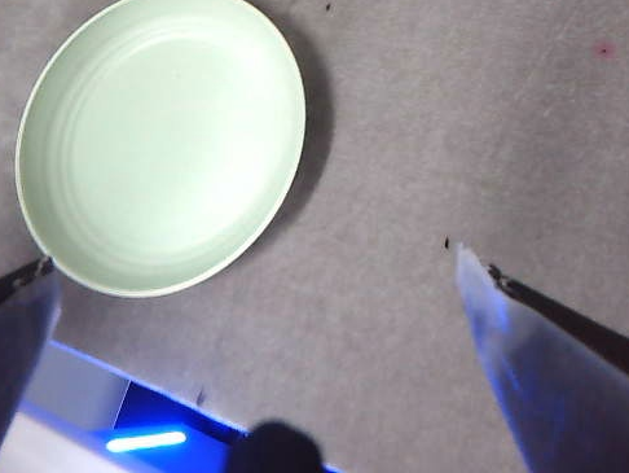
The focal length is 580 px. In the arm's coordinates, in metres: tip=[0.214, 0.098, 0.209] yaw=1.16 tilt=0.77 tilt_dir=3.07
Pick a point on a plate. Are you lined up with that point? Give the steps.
Plate: pixel (161, 139)
Spot straight below the gripper: (371, 330)
Gap right in the picture ≈ -0.128 m
Gap up in the picture ≈ 0.119 m
Picture right, in the arm's axes = (cos(yaw), sin(yaw)) = (cos(1.16), sin(1.16)) = (0.399, 0.917)
Picture up, in the arm's axes = (-sin(yaw), cos(yaw)) = (-0.917, 0.399)
Move = gap right * picture right + gap up * picture up = -0.128 * (0.399, 0.917) + 0.119 * (-0.917, 0.399) = (-0.160, -0.070) m
Target = tip + move = (0.214, 0.098) + (-0.160, -0.070) = (0.054, 0.028) m
Length of the move = sqrt((-0.160)^2 + (-0.070)^2) = 0.175 m
Lined up (within 0.02 m)? 0.175 >= 0.02, so no
